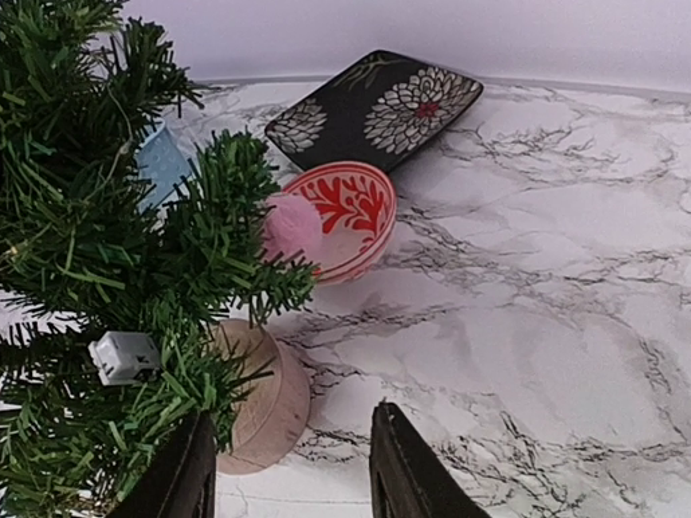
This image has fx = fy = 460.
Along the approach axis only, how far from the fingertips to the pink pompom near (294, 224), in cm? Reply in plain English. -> Along the tool axis, the pink pompom near (294, 224) sits beyond the tool tip by 18.8 centimetres.
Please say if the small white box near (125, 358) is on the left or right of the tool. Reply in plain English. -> To center on the small white box near (125, 358), the arm must translate left.
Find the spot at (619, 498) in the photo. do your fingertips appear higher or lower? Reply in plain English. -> The fingertips are higher in the photo.
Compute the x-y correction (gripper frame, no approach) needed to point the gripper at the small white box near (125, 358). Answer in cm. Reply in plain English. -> To line the gripper up with the small white box near (125, 358) in its own frame, it should move 6.3 centimetres left and 4.0 centimetres down.
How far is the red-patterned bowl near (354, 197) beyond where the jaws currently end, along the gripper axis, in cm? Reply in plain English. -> The axial distance from the jaws to the red-patterned bowl near (354, 197) is 29.2 centimetres.
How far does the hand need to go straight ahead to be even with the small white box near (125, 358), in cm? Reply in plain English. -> For the fingertips to be even with the small white box near (125, 358), the arm must advance 5.8 centimetres.
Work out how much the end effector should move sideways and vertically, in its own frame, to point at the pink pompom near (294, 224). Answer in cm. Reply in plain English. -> To line the gripper up with the pink pompom near (294, 224) in its own frame, it should move 0.4 centimetres right and 5.4 centimetres down.
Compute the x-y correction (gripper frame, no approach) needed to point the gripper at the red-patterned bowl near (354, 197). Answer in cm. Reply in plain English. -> The in-plane displacement from the gripper axis to the red-patterned bowl near (354, 197) amounts to 5.8 centimetres right and 8.6 centimetres down.
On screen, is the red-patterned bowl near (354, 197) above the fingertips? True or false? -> True.
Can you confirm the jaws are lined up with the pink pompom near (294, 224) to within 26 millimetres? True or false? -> False
